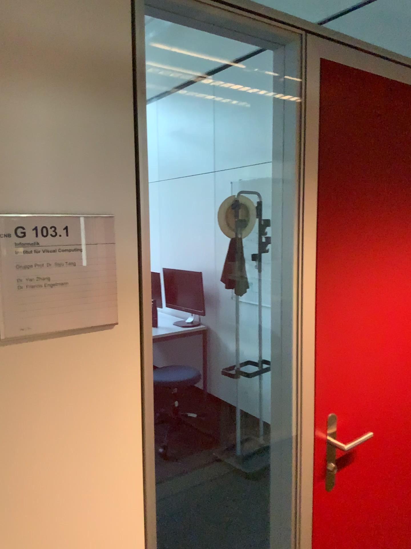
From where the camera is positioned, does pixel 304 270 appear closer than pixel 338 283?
Yes

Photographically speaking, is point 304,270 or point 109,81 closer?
point 109,81

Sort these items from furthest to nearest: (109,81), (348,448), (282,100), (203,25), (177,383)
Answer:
(177,383), (348,448), (282,100), (203,25), (109,81)

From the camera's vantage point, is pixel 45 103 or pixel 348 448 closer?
pixel 45 103

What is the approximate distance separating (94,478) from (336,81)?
1119 millimetres

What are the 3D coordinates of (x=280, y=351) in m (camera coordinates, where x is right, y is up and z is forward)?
(0.21, -0.23, 1.25)

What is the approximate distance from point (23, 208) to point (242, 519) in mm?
2424

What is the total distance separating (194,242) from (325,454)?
10.8 feet

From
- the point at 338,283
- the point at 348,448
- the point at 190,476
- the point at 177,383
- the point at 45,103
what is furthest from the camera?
the point at 177,383

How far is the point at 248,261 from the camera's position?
10.2ft

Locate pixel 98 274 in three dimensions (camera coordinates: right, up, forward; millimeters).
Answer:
(-201, -11, 862)

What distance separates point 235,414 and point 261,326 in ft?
2.86

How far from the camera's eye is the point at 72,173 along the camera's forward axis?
826mm

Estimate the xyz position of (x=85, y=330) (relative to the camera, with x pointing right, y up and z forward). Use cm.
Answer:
(-23, -12, 86)

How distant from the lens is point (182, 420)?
290cm

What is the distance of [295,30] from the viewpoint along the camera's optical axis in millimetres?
1131

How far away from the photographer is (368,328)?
1386 millimetres

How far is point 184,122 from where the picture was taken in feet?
14.8

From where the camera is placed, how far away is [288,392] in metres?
1.25

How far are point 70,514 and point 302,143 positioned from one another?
0.98 metres

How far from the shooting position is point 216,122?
4.05 meters

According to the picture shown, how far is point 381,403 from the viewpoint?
144 cm

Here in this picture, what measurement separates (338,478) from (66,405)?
90 centimetres
